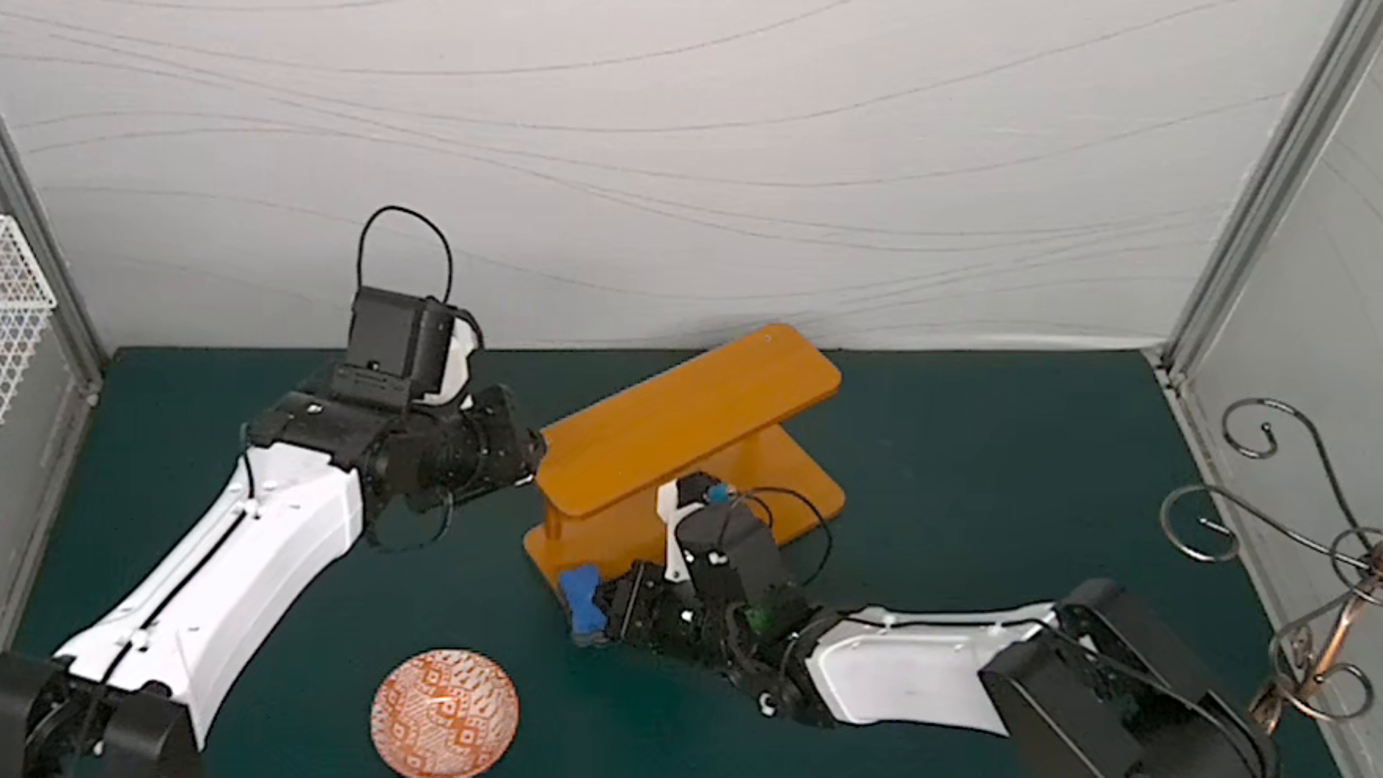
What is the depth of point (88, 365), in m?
1.24
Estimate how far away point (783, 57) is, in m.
1.00
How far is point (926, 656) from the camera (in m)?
0.64
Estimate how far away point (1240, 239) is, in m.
1.13
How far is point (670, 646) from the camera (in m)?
0.88
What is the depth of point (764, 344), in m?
1.05
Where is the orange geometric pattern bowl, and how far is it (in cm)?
(440, 714), 95.9 cm
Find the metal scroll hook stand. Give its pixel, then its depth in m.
(1319, 665), 0.723 m
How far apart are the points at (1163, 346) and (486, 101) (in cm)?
78.8
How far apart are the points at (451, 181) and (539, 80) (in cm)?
14.0
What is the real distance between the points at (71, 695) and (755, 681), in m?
0.42
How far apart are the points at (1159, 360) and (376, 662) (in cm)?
90.8
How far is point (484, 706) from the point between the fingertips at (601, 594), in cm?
13.5
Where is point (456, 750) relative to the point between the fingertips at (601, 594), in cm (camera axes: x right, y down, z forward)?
-11.9, 12.3, -4.2
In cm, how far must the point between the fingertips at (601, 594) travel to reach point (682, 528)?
18.8
